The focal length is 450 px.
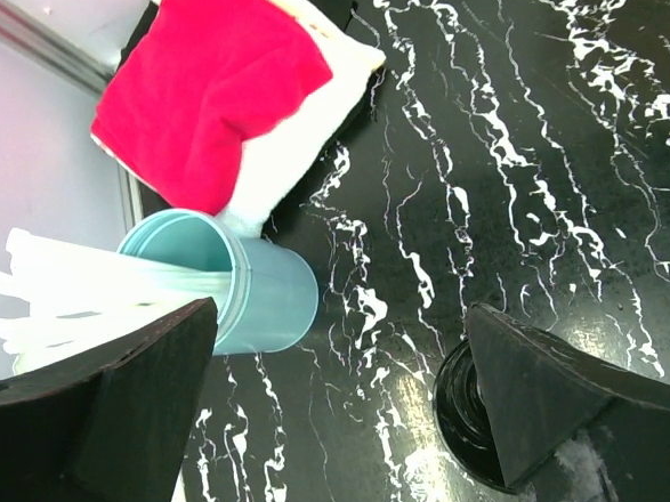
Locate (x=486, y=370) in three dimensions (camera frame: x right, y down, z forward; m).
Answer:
(0.045, 0.035, 0.129)

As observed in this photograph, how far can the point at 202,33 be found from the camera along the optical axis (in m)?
0.469

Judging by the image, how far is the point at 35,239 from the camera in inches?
11.28

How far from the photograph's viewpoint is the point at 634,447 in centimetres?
6.4

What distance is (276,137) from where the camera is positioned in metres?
0.438

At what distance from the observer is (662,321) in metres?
0.341

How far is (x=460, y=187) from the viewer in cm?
41.1

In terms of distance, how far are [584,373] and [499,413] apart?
3.9 centimetres

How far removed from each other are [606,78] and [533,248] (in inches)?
6.52

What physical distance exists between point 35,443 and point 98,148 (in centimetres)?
60.1

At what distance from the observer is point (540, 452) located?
0.094m

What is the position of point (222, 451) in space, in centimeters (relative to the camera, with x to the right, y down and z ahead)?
(-11.2, 20.0, 44.2)

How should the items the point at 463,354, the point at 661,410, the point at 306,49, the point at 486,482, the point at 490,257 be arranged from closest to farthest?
the point at 661,410 < the point at 486,482 < the point at 463,354 < the point at 490,257 < the point at 306,49

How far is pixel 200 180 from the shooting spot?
0.424 metres

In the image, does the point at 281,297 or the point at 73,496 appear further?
the point at 281,297

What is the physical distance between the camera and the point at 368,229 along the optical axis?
0.433 m

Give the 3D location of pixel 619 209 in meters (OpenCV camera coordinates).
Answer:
(0.239, -0.035, 0.365)

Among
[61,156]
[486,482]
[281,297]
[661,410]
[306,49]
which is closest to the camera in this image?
[661,410]

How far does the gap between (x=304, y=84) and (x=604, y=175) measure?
28.0cm

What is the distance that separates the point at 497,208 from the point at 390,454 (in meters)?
0.240

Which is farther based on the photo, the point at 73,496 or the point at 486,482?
the point at 486,482

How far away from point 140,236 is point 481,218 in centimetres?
28.7

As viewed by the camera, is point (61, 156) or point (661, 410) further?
point (61, 156)
